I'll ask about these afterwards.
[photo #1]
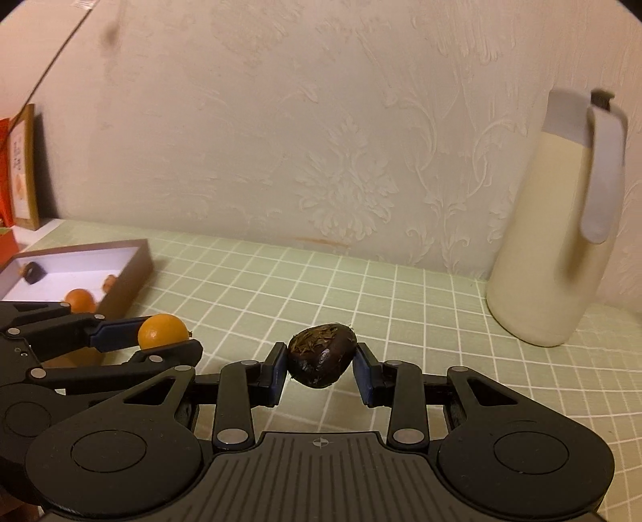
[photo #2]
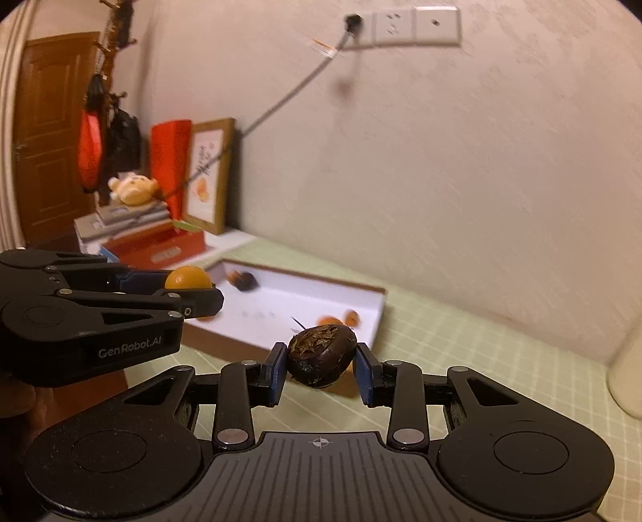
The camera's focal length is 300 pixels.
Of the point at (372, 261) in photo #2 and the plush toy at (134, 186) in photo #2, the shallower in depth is the point at (372, 261) in photo #2.
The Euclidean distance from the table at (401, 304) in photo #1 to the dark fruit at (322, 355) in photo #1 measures 22.1 centimeters.
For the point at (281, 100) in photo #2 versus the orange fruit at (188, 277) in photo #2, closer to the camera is the orange fruit at (188, 277) in photo #2.
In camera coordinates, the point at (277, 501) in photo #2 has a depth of 3.9 centimeters.
